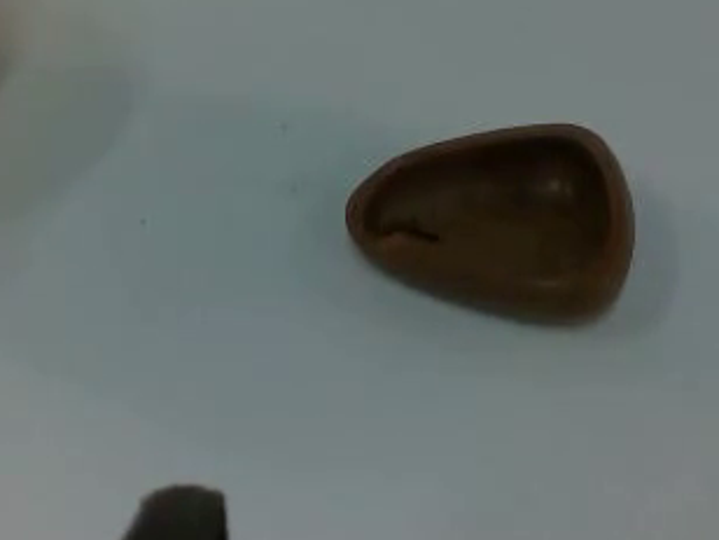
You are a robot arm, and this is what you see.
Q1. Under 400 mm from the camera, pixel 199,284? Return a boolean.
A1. false

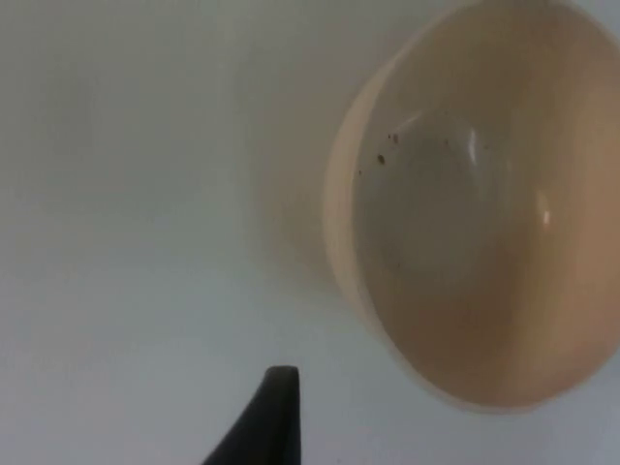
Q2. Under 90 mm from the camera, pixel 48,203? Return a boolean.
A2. false

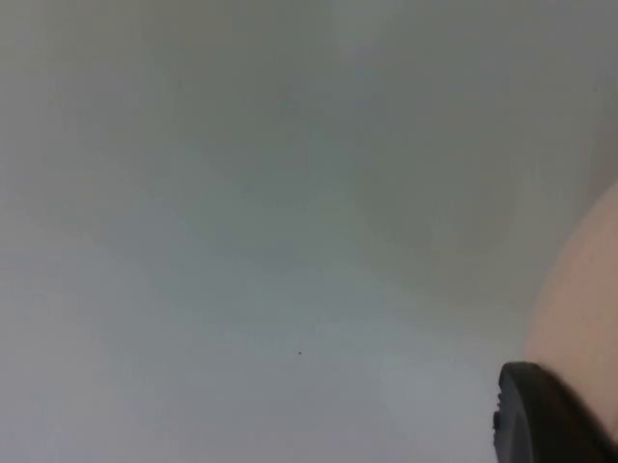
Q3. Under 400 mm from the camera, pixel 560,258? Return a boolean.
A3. true

